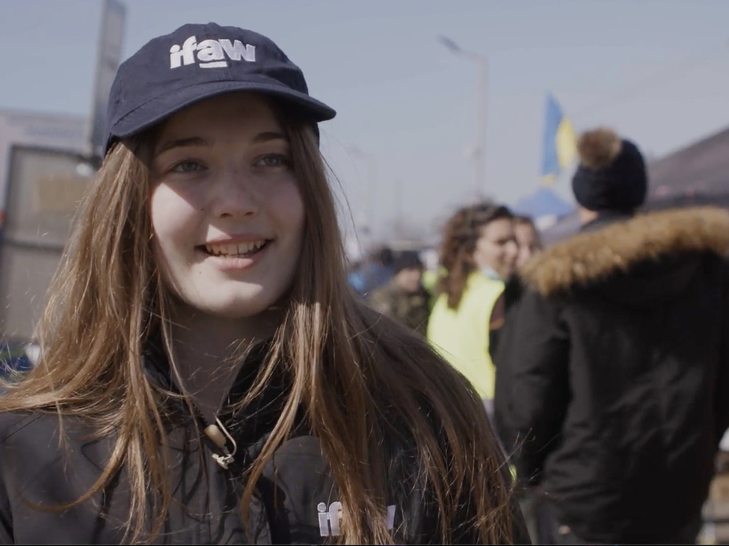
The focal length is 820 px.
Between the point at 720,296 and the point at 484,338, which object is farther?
the point at 484,338

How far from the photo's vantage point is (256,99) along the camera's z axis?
58.6 inches

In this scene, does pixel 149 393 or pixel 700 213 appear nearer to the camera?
pixel 149 393

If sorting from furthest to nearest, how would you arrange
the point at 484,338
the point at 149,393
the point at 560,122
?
the point at 560,122 → the point at 484,338 → the point at 149,393

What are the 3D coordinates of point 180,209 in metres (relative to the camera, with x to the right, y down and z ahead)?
(-0.32, -0.11, 1.45)

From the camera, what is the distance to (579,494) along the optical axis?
2923 millimetres

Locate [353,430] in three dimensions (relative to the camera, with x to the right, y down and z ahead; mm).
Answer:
(-20, 282, 1473)

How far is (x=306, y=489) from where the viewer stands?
56.1 inches

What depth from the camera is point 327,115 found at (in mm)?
1511

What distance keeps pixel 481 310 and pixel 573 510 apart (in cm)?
152

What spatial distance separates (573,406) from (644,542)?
0.54 m

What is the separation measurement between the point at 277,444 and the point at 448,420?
0.33m

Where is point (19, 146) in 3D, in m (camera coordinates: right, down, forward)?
(-2.06, -0.76, 4.97)

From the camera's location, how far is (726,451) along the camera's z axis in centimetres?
660

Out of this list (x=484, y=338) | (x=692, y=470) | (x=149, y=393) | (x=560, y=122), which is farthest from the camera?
(x=560, y=122)

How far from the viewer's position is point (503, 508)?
5.06 feet

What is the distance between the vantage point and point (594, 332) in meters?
2.90

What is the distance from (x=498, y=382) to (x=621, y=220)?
762mm

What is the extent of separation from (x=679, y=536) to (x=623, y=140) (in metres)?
1.49

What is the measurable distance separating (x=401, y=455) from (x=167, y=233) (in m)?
0.58

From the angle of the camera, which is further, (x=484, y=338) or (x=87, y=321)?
(x=484, y=338)

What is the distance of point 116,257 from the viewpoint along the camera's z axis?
1.53m

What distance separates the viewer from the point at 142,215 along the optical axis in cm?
152
